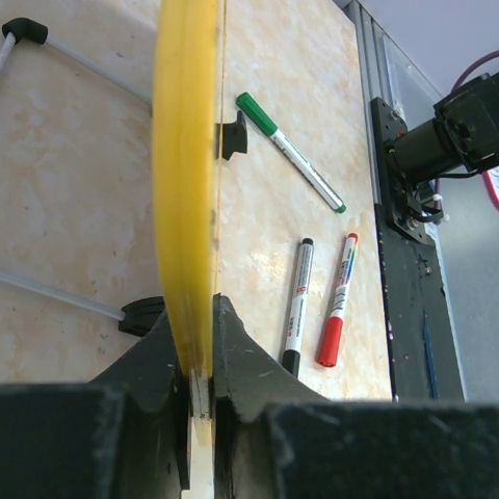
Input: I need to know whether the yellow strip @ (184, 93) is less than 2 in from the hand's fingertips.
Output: no
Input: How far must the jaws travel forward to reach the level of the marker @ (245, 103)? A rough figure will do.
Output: about 25 cm
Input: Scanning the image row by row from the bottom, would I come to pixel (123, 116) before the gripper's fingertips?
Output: no
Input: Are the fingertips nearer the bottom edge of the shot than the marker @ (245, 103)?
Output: yes
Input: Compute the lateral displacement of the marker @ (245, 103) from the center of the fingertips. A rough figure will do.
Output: 4 cm to the right
